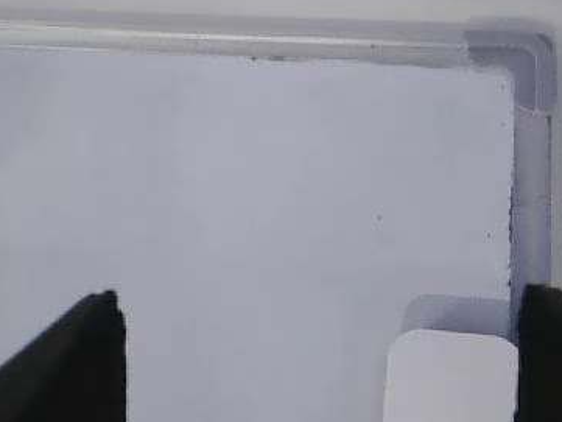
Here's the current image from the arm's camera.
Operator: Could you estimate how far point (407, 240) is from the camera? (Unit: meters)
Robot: 0.383
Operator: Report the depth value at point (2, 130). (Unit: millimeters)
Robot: 441
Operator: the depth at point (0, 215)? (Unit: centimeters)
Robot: 42.7
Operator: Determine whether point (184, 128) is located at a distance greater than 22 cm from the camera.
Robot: yep
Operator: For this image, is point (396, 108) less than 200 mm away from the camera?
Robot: nope
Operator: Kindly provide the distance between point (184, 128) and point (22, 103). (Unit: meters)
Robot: 0.098
